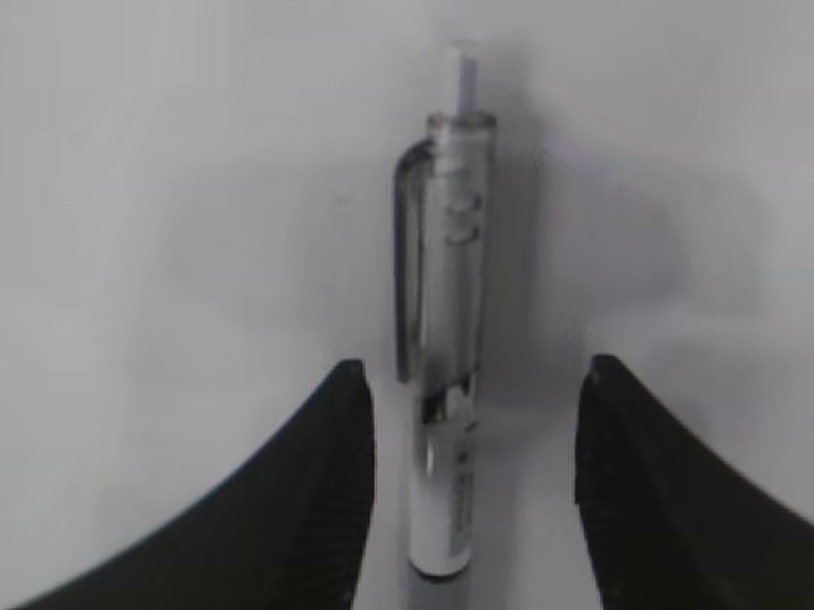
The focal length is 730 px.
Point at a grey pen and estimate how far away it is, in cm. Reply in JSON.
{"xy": [443, 172], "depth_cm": 11.2}
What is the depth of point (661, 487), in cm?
7.9
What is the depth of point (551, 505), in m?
0.140
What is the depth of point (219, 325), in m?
0.135
